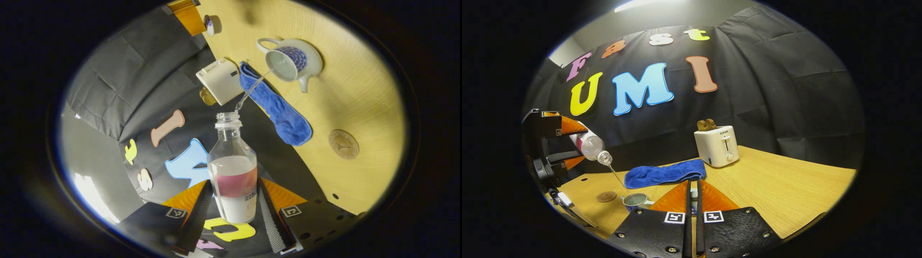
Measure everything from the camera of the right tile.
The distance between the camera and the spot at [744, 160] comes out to 42.4 centimetres.
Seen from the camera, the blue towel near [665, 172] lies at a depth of 41.4 centimetres.
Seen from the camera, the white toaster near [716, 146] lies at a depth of 40.7 centimetres.
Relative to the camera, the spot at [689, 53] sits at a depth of 66.1 centimetres.
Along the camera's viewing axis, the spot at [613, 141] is 55.2 centimetres out.
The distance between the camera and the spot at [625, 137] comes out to 56.7 centimetres.
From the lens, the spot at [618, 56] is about 54.9 centimetres away.
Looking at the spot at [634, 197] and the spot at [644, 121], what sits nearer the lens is the spot at [634, 197].
